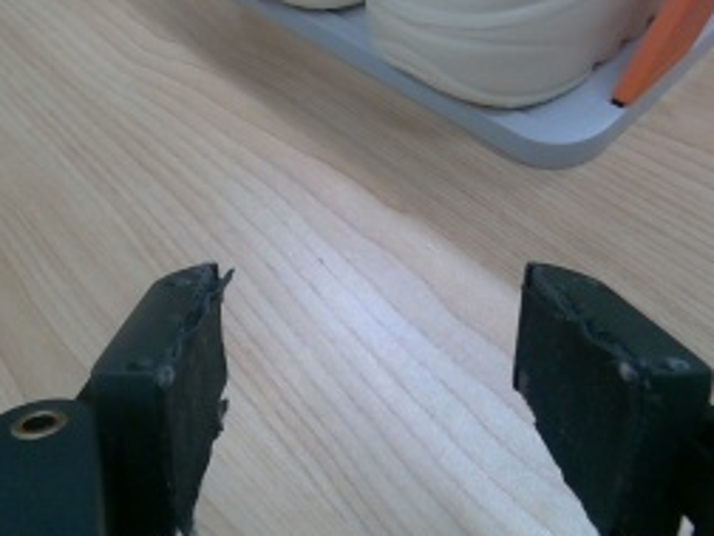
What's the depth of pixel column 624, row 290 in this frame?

7.6 in

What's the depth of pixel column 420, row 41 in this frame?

8.1 in

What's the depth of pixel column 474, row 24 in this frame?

7.6 in

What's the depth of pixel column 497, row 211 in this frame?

8.4 in

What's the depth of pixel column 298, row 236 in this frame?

8.6 in

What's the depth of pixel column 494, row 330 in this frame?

7.5 in

